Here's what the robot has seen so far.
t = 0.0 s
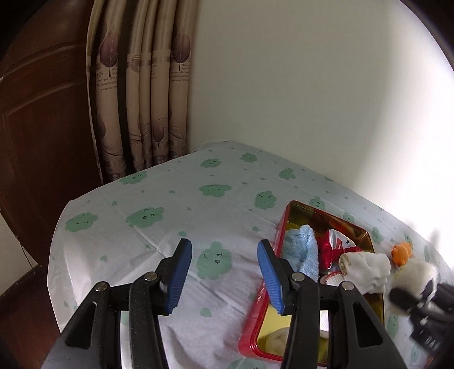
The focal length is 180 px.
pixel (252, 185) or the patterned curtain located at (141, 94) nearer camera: pixel (252, 185)
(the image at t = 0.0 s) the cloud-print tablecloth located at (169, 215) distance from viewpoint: 0.274 metres
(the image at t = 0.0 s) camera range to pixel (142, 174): 0.354 metres
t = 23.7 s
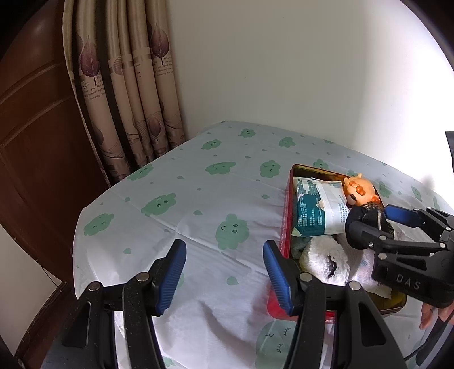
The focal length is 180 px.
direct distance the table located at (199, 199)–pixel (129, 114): 0.503 metres
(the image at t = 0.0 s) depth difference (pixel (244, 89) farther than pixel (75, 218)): 0.294 metres
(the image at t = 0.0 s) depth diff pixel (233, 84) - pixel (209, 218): 0.244 metres
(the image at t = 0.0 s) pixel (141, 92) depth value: 0.515 metres
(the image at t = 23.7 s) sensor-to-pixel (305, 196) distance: 0.209 metres
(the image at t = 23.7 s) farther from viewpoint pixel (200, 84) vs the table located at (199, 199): pixel (200, 84)
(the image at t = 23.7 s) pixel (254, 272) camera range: 0.190 metres
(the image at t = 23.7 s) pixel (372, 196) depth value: 0.180 metres
